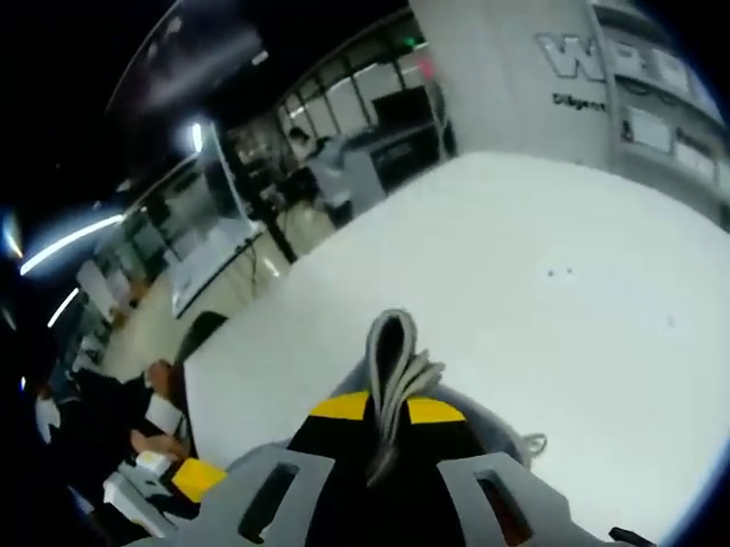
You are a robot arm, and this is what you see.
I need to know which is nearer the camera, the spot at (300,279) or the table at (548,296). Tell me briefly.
The table at (548,296), I think.

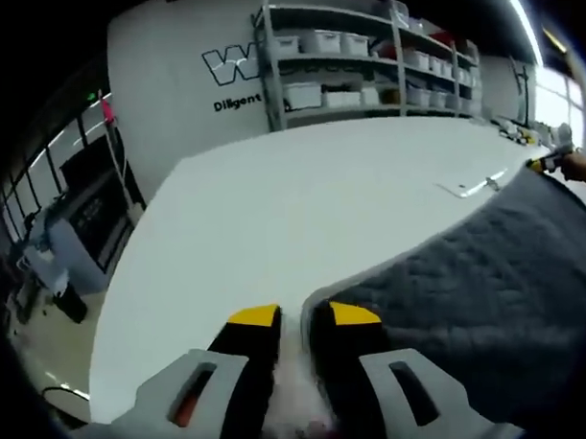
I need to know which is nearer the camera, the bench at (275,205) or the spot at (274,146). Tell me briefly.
The bench at (275,205), I think.

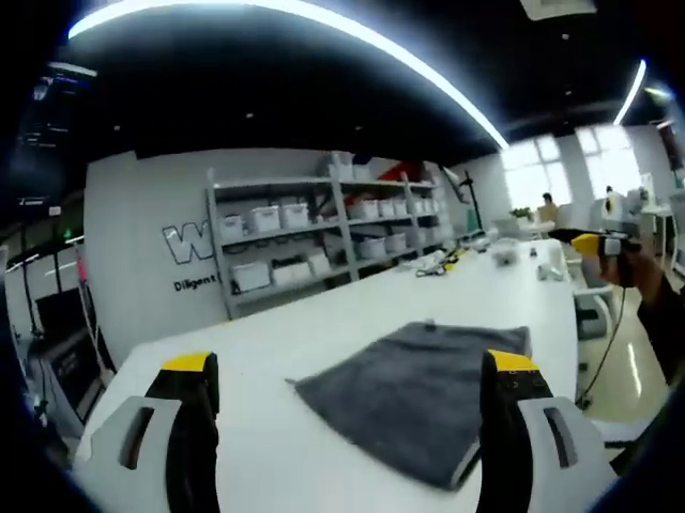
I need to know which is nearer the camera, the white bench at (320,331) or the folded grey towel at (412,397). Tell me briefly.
The folded grey towel, I think.

